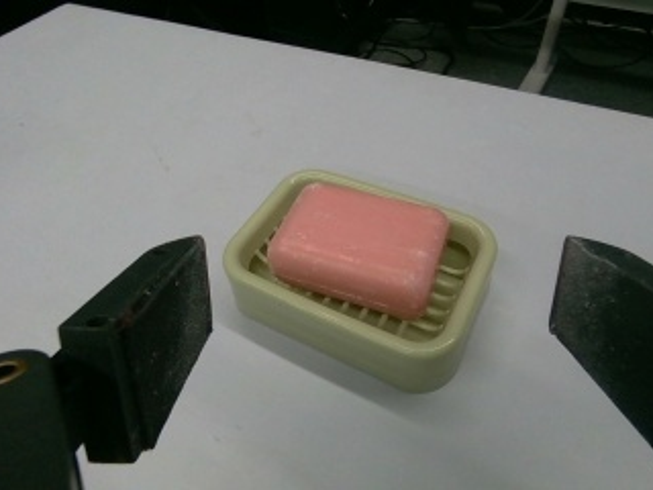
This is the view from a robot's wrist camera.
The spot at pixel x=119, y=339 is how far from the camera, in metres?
Somewhere near 0.066 m.

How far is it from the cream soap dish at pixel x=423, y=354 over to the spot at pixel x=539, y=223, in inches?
roughly 5.0 in

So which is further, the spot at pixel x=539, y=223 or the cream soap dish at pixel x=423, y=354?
I think the spot at pixel x=539, y=223.

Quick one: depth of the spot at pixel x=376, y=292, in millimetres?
The depth is 193 mm.

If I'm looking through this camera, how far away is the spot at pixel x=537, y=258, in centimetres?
Estimated at 23.8 cm.

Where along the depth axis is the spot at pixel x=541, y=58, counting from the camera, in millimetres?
It's 1424 mm away.

